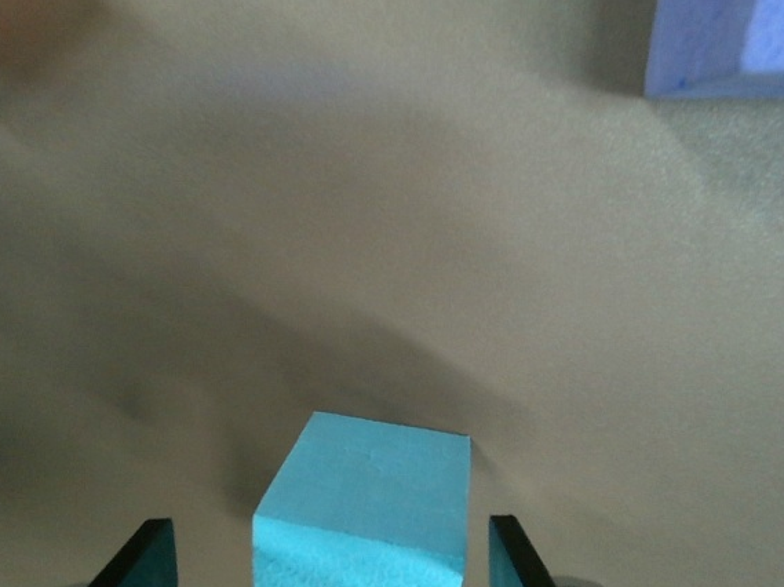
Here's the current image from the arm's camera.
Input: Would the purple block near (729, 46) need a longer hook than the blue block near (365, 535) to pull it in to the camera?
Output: no
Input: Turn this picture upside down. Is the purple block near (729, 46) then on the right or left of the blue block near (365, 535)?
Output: left
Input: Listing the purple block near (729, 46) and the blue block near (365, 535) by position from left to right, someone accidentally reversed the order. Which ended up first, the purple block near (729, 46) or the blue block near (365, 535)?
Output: the purple block
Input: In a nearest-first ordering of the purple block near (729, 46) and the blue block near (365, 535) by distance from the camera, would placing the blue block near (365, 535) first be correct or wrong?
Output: wrong
